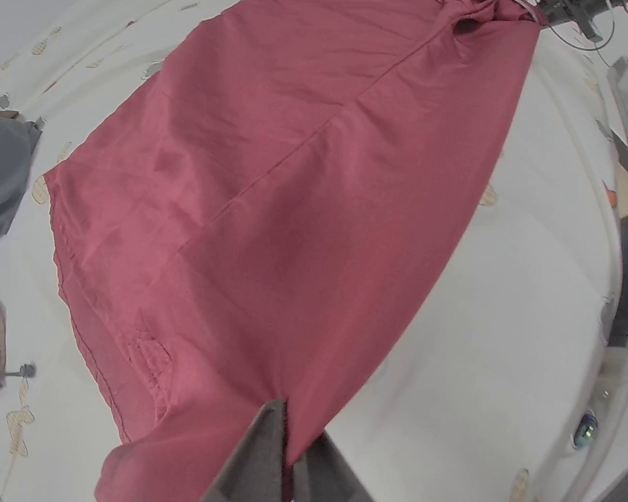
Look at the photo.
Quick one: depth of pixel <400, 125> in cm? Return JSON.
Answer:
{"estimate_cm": 16.6}
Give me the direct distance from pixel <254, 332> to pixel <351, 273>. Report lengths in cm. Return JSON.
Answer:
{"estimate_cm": 5.9}
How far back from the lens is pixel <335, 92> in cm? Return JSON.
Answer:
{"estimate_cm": 18.4}
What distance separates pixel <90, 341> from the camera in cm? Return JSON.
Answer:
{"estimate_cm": 12.2}
